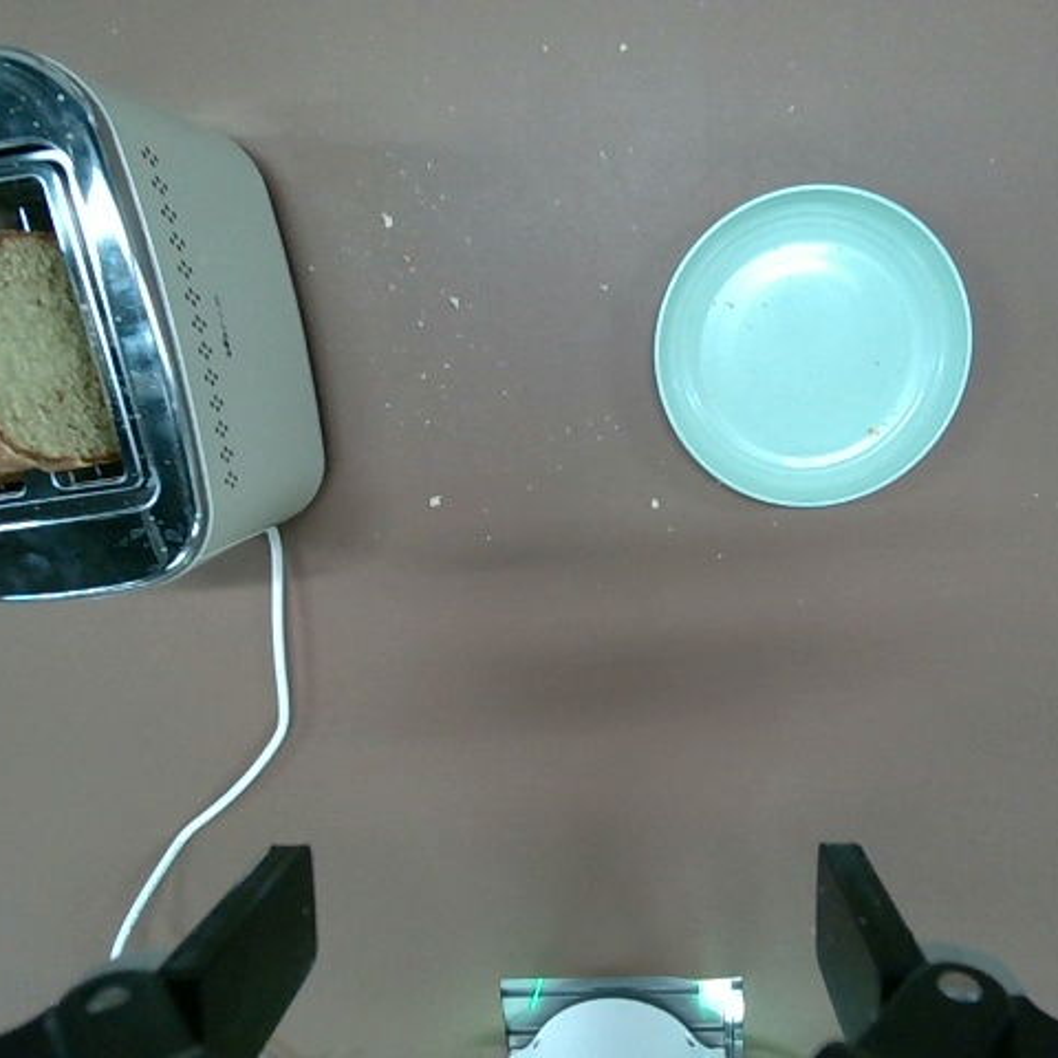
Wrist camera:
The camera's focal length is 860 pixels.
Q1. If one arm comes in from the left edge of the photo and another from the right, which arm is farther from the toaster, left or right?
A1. Right.

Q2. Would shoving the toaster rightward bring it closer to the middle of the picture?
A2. Yes.

